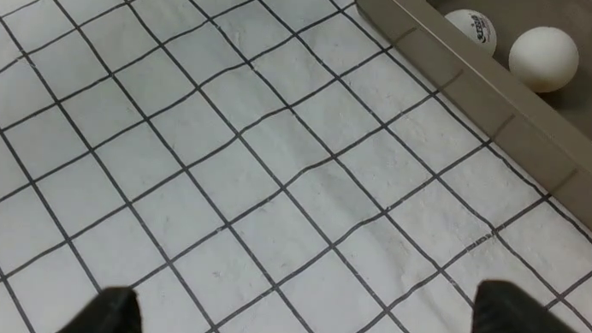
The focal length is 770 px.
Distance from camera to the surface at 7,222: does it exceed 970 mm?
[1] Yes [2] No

2

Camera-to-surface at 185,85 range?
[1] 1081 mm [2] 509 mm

2

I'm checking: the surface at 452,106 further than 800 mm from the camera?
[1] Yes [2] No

2

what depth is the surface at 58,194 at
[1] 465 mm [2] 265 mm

1

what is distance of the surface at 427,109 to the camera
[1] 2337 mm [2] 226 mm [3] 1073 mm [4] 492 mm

4

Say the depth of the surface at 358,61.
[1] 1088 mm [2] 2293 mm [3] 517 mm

3

